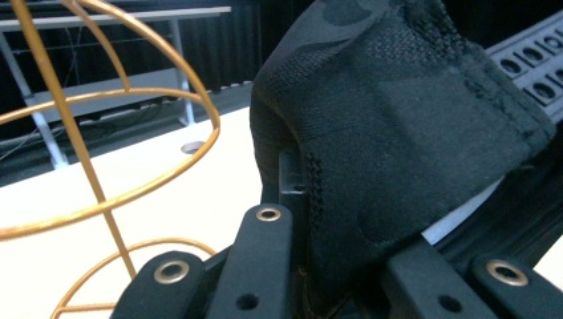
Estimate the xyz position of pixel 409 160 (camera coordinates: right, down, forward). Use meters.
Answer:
(0.029, 0.000, 0.066)

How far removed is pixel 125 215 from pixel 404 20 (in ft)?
1.28

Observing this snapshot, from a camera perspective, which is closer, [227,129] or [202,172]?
[202,172]

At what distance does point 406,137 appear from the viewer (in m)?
0.07

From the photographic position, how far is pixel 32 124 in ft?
5.49

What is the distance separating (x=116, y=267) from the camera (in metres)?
0.30

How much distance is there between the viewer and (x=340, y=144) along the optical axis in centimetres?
7.3

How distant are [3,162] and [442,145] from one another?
2122 millimetres

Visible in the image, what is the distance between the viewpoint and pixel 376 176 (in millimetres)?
68

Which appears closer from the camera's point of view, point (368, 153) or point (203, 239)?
point (368, 153)

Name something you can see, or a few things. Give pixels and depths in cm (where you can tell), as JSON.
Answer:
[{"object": "cap fabric", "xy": [399, 133], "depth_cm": 6.7}, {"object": "gold wire stand", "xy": [100, 200]}]

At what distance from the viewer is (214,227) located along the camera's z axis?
0.35 m

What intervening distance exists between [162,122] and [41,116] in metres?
0.70

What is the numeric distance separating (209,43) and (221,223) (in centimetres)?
222.3

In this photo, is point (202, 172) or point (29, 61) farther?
point (29, 61)

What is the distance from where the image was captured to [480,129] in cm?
6.6

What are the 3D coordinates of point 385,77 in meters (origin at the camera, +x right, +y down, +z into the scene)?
(0.026, -0.020, 0.071)

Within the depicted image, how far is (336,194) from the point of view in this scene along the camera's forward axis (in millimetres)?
72
